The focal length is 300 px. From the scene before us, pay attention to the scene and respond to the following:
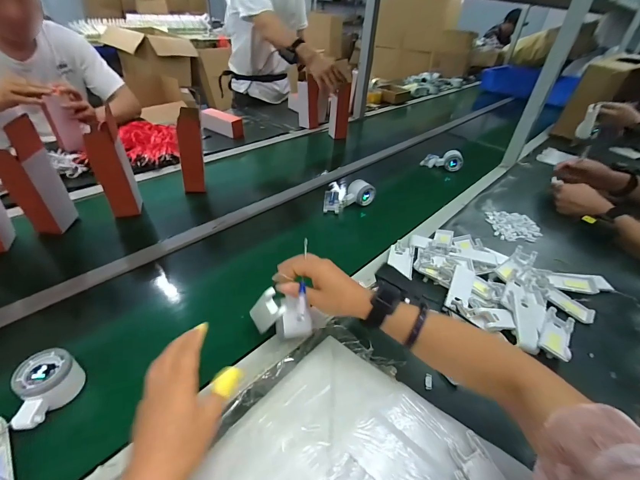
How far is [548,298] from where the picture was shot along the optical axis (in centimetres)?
56.2

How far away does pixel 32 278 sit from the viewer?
655 mm

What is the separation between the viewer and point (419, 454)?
361 millimetres

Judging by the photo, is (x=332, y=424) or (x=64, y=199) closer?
(x=332, y=424)

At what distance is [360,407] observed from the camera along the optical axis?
399 millimetres

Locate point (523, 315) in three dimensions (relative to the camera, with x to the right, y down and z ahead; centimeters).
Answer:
(34.2, 12.8, 51.0)

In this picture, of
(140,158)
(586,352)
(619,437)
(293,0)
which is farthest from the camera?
(293,0)

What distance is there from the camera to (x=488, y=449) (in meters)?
0.365

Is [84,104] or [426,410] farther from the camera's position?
[84,104]

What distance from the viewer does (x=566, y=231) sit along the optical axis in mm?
850

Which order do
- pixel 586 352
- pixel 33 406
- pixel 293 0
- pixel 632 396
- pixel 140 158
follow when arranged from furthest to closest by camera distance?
pixel 293 0 → pixel 140 158 → pixel 586 352 → pixel 632 396 → pixel 33 406

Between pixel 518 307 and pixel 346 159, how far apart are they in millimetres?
1157

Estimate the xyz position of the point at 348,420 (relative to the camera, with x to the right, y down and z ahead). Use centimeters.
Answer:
(3.6, 23.1, 38.7)

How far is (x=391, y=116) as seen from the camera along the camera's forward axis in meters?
1.620

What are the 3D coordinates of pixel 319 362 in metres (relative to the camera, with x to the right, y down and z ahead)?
(-0.001, 0.181, 0.447)

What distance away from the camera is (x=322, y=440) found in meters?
0.370

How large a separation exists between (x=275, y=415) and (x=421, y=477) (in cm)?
18.3

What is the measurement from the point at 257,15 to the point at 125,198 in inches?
34.37

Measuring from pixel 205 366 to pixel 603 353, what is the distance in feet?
2.624

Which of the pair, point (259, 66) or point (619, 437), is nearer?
point (619, 437)

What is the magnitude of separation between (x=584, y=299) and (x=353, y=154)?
116.1 cm

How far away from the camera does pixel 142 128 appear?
1062 mm

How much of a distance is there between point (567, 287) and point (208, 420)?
0.681 meters
